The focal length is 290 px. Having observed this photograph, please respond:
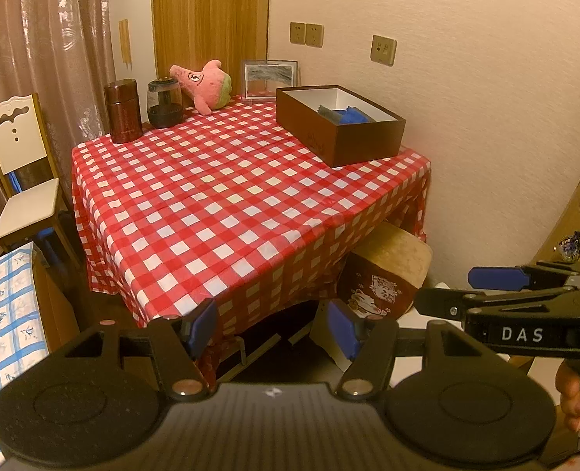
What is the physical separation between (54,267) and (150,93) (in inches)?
47.87

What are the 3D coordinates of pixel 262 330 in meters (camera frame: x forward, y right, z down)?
(1.062, -0.102, 0.365)

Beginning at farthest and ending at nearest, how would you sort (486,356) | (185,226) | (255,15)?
(255,15)
(185,226)
(486,356)

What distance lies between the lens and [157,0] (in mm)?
640

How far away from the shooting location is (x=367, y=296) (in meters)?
0.84

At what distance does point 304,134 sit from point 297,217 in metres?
0.32

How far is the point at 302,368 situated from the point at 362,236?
60.2cm

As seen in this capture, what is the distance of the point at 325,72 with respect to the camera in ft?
3.08

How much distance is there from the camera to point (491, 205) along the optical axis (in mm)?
696

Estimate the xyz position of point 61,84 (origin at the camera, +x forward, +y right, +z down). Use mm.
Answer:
(1084, -1278, -860)

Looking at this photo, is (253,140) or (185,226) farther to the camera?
(253,140)

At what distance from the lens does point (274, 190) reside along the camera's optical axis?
2.024ft

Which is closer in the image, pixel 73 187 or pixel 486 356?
pixel 486 356

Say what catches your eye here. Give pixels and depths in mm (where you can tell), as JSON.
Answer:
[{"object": "brown open box", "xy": [338, 123]}, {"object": "red-checked tablecloth", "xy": [220, 204], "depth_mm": 569}]

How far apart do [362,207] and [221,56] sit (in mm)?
843

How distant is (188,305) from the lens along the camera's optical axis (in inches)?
15.21

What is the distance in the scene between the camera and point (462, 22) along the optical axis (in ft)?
1.64

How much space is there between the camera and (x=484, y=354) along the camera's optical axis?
0.212 ft
